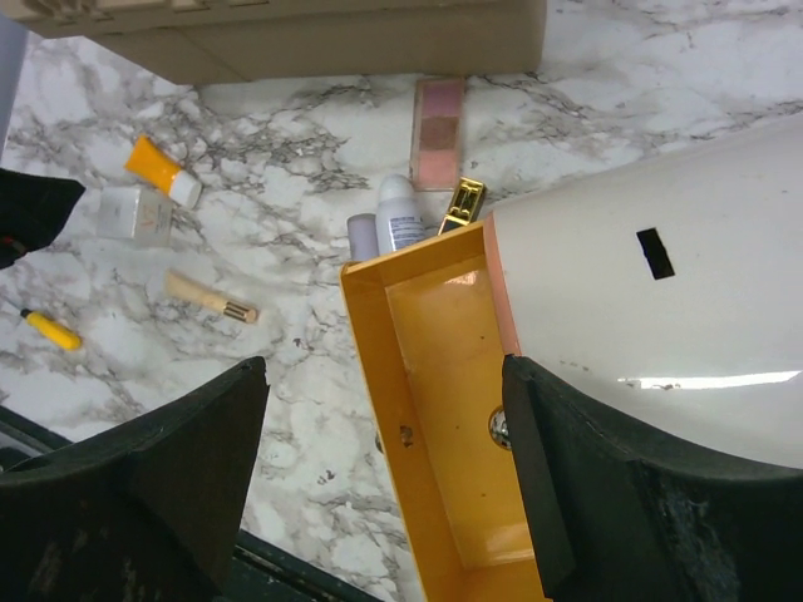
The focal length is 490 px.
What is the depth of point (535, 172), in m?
0.433
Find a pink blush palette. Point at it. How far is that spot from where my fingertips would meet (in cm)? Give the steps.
Where the fingertips would meet: at (386, 369), depth ≈ 14.9 cm
Pink blush palette: at (439, 97), depth ≈ 45.7 cm
Ahead = object depth − fingertip depth = 45.7 − 14.9 = 30.8 cm
Right of the fingertips ≈ 3.8 cm
Down from the fingertips ≈ -21.3 cm
Straight-line distance = √(ahead² + right² + down²) = √(30.8² + 3.8² + (-21.3)²) = 37.6 cm
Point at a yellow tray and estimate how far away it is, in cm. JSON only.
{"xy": [419, 304], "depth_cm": 35.6}
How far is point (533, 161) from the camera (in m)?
0.433
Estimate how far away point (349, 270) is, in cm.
29.6
